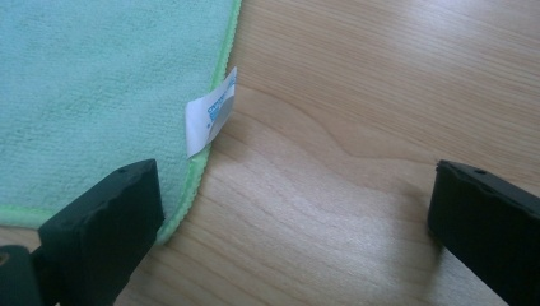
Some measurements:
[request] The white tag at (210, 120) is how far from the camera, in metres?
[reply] The camera is 0.095 metres from the white tag at (210, 120).
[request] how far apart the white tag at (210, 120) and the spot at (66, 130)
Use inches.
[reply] My estimate is 2.2 inches.
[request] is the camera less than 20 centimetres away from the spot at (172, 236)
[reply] Yes.
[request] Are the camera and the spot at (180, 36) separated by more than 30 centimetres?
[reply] No.
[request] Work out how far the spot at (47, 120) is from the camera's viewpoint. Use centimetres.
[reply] 10.3 centimetres.
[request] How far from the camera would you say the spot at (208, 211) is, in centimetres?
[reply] About 9.9 centimetres.
